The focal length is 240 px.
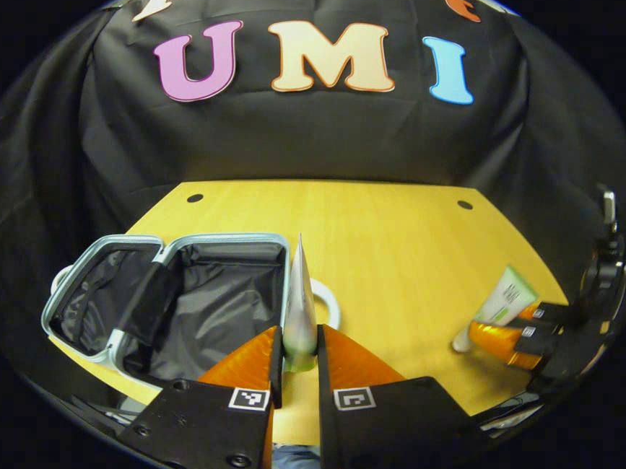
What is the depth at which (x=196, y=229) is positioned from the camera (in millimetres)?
523

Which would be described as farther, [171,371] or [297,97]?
[297,97]

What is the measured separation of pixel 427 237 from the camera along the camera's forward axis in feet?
1.621

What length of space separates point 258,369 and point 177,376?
25.6 cm

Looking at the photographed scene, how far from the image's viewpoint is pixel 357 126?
606 millimetres

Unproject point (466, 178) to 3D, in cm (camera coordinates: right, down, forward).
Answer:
(56.9, -23.0, 69.7)

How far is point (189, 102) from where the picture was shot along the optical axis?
52.5cm

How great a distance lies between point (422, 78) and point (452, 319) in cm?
71.2

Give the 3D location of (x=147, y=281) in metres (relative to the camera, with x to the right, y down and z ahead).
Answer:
(-0.258, 0.086, 0.289)

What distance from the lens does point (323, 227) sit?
0.528 m

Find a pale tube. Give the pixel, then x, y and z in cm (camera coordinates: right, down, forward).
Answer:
(300,305), at (-0.6, 3.8, 10.4)

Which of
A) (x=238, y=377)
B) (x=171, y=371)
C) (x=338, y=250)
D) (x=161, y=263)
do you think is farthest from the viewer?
(x=338, y=250)

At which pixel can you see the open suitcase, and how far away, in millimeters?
(165, 305), 297 millimeters

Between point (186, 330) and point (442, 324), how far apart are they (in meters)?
0.401

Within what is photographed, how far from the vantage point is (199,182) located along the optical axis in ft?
2.480

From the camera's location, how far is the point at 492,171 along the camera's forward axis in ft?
2.150

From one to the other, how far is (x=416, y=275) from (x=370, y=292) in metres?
0.103

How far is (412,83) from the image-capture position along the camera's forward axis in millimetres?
494

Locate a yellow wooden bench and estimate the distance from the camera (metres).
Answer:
[389, 255], 0.448 metres

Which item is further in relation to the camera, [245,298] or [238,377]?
[245,298]
